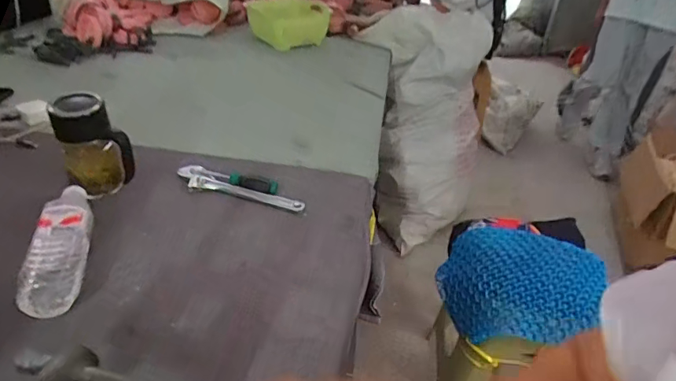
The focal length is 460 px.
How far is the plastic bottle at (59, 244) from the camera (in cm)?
61.4
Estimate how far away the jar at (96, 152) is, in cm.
72.1
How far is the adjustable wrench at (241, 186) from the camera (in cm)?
76.3
